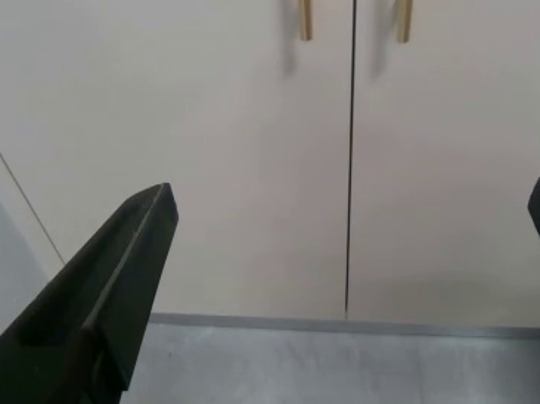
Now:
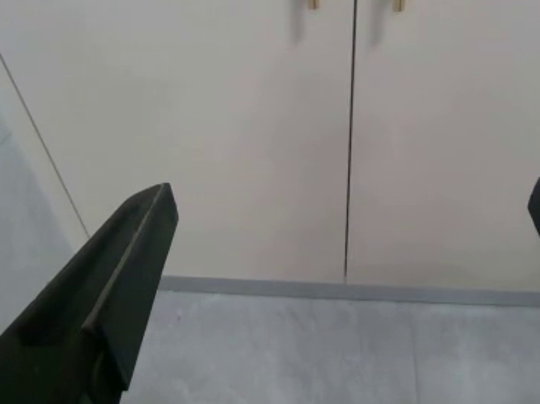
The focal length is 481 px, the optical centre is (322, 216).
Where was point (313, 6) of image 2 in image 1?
[306, 38]
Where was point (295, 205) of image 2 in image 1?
[291, 243]
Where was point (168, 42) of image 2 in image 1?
[147, 75]
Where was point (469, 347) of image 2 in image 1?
[479, 385]
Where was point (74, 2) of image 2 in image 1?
[39, 33]
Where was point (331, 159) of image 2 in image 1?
[329, 197]
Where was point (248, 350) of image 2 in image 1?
[243, 389]
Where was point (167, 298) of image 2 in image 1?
[158, 331]
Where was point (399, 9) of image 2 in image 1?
[404, 39]
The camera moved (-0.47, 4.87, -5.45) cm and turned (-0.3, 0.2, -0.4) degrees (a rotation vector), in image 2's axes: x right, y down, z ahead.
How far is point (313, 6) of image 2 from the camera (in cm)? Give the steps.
In image 1: (306, 38)
Lens distortion: small
Without the rotation = (306, 38) rotated by (0.3, -0.2, 0.4) degrees = (306, 35)
Disparity in y = 35 − 6 = 29 px
Pixels from centre = 35 − 216 = -181 px
Depth = (focal length × move down − pixels from centre × move ahead) ÷ disparity = (481 × 4.87 − (-181) × (-5.45)) ÷ 29 = (2342.47 − 986.45) ÷ 29 = 1356.02 ÷ 29 = 46.8 cm
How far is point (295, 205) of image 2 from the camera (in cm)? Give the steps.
In image 1: (291, 243)
Lens distortion: small
Without the rotation = (291, 243) rotated by (0.3, -0.2, 0.4) degrees = (289, 240)
Disparity in y = 240 − 205 = 35 px
Pixels from centre = 240 − 216 = 24 px
Depth = (focal length × move down − pixels from centre × move ahead) ÷ disparity = (481 × 4.87 − 24 × (-5.45)) ÷ 35 = (2342.47 − (-130.8)) ÷ 35 = 2473.27 ÷ 35 = 70.7 cm
